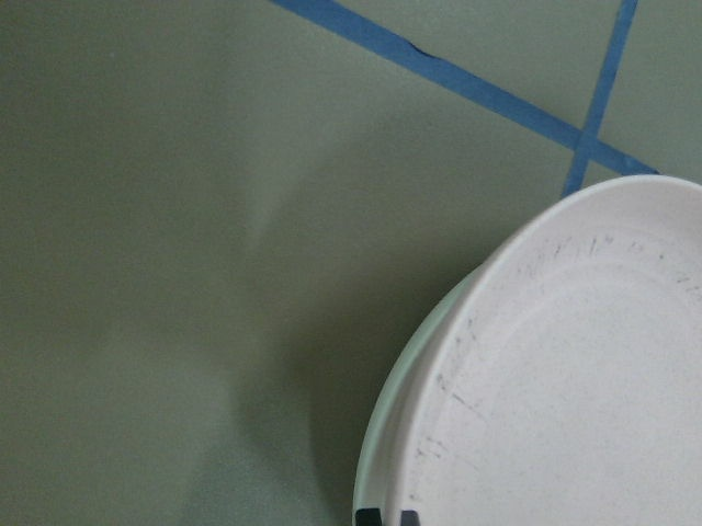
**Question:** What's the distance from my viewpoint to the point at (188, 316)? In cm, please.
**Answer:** Estimated at 17.7cm.

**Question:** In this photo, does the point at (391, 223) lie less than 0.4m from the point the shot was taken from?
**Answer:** yes

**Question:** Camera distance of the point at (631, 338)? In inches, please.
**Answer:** It's 8.5in away.

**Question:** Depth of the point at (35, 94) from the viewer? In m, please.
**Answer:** About 0.150m from the camera.

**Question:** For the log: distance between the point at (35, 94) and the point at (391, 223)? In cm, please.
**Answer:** It comes to 12.5cm.

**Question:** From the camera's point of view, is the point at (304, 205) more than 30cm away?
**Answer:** no

